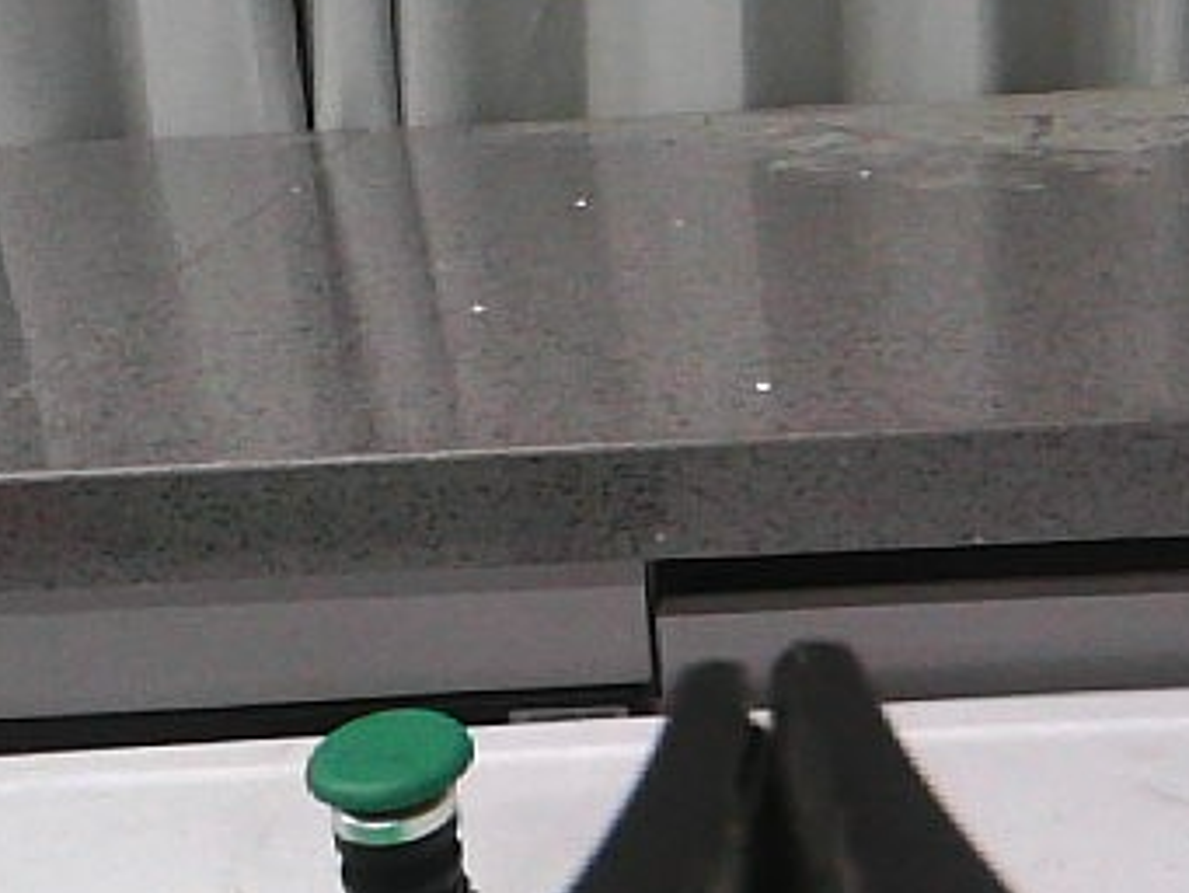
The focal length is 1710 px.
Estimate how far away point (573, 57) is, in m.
1.15
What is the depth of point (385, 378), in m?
0.61
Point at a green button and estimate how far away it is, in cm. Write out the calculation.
Pixel: (392, 758)
Edge pixels: (306, 774), (472, 750)
Apparent size = sqrt((472 - 306)^2 + (774 - 750)^2) = 168 px
True size: about 3.8 cm
Depth = focal length * true size / apparent size = 1710 * 3.8 / 168 = 38.7 cm
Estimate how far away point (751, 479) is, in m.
0.53
